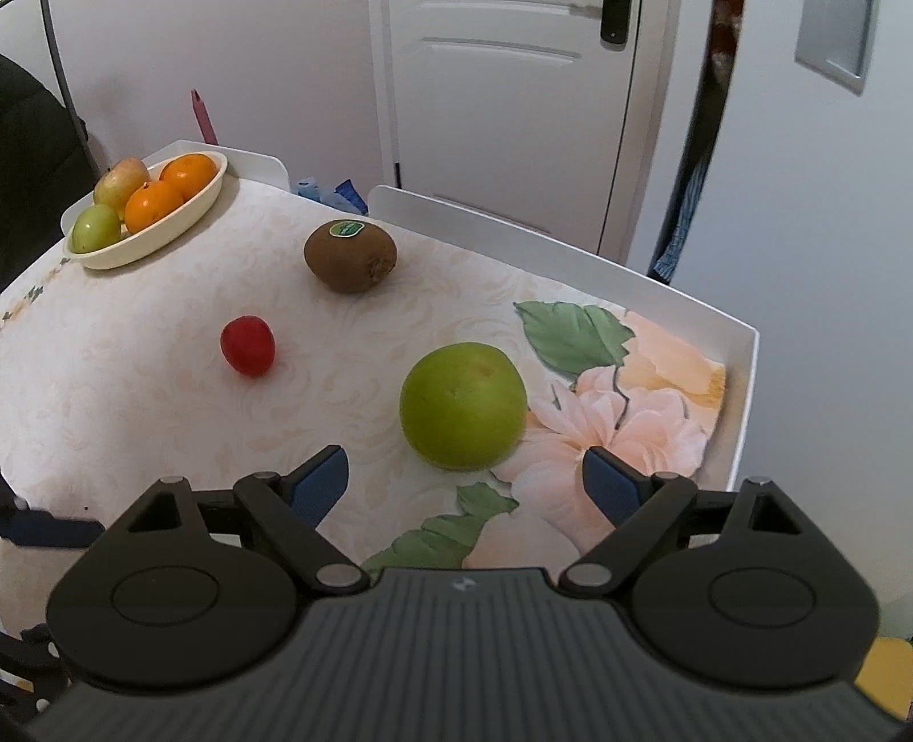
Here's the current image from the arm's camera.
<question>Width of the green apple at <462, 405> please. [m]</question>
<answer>0.053 meters</answer>
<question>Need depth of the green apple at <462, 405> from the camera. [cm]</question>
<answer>15.6 centimeters</answer>
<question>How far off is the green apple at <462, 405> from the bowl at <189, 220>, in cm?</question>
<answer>31.5 centimeters</answer>
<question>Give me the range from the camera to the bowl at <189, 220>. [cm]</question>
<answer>30.6 centimeters</answer>
